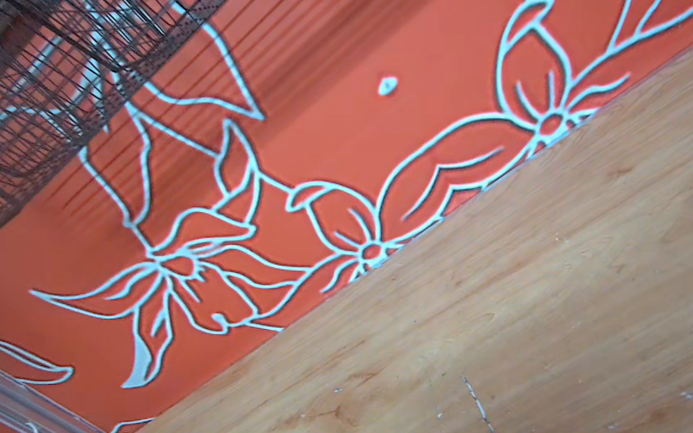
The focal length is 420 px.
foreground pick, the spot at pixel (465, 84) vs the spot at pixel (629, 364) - The spot at pixel (629, 364).
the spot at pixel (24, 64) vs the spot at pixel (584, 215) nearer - The spot at pixel (584, 215).
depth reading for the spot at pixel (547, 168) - 0.38 m.
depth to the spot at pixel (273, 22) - 0.40 m.
